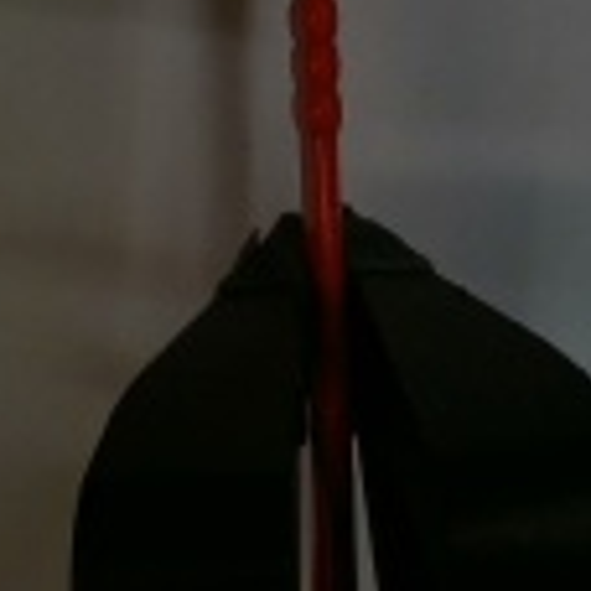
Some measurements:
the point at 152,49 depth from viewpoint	7 inches.
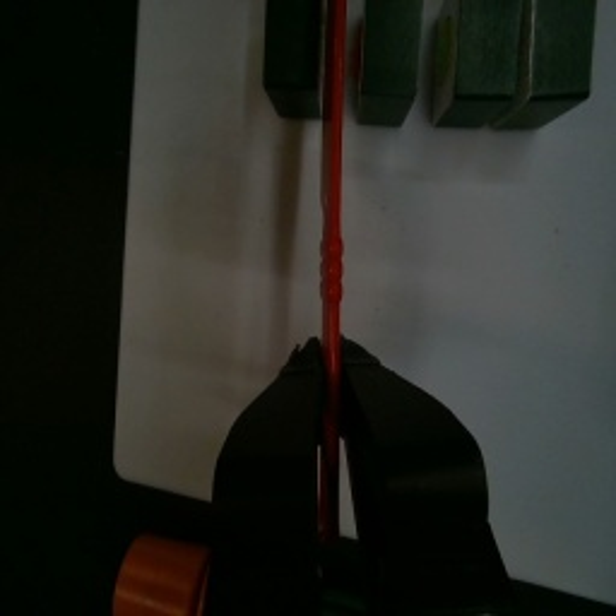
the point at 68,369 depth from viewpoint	8 inches.
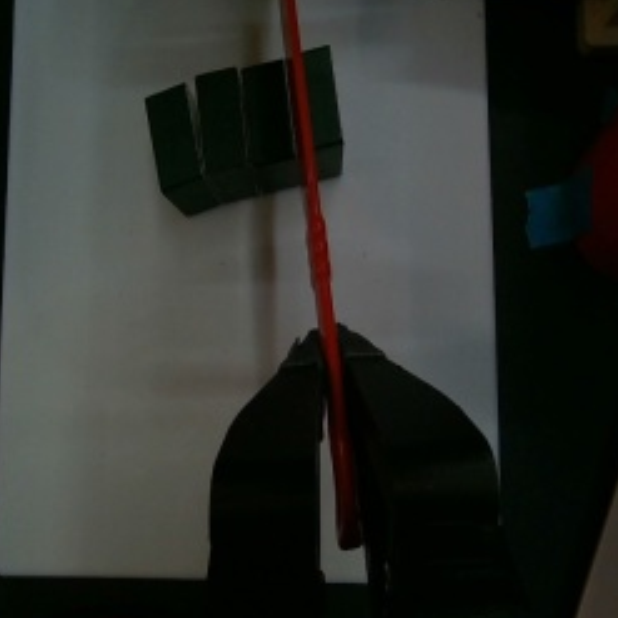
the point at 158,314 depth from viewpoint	8 inches.
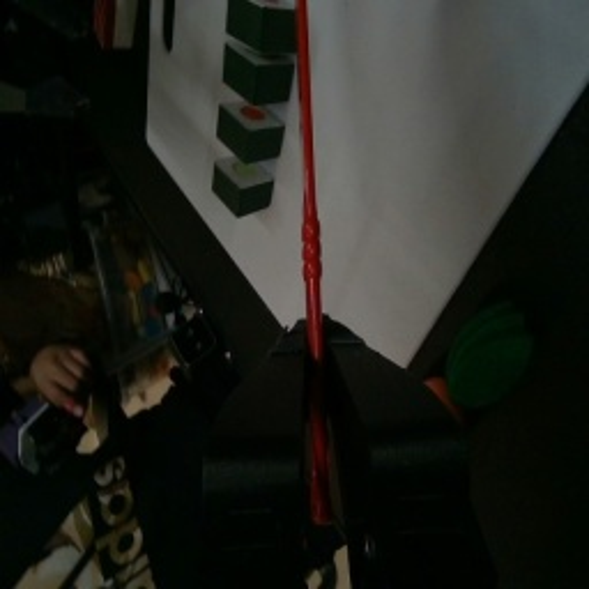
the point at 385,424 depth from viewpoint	3 inches.
